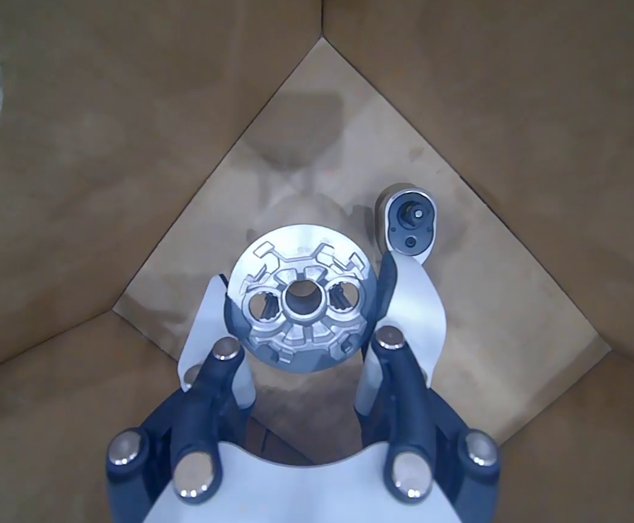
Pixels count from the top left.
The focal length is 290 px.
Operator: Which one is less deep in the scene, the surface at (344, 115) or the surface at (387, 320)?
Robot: It's the surface at (387, 320).
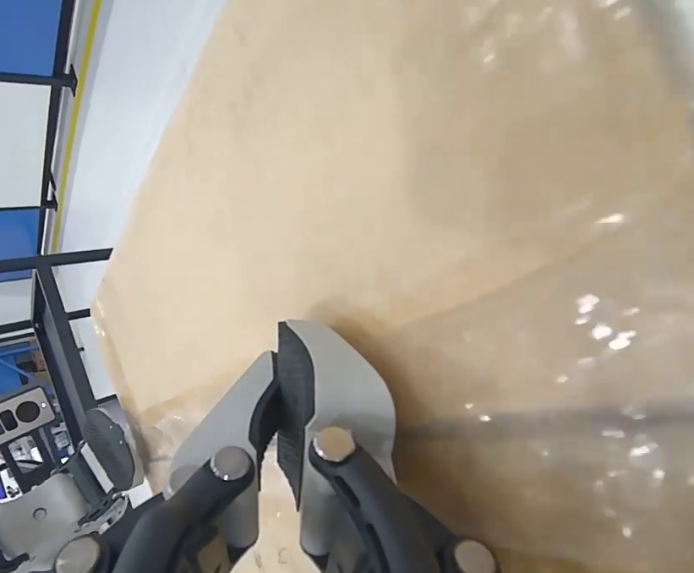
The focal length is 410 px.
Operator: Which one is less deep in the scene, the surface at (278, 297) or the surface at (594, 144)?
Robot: It's the surface at (594, 144).
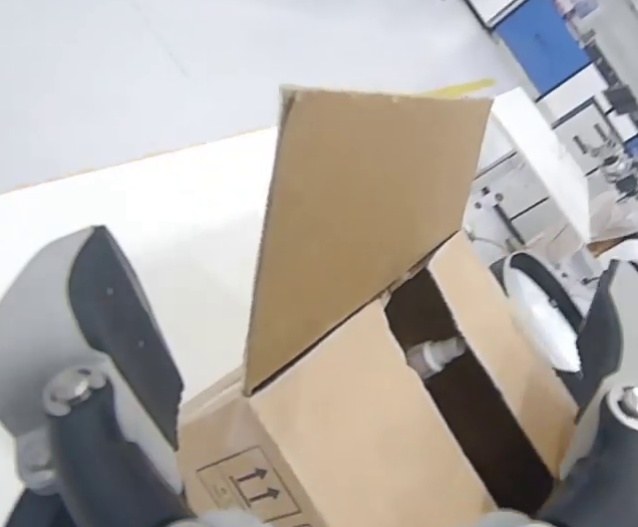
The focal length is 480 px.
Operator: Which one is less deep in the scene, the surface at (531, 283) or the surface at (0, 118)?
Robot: It's the surface at (0, 118).
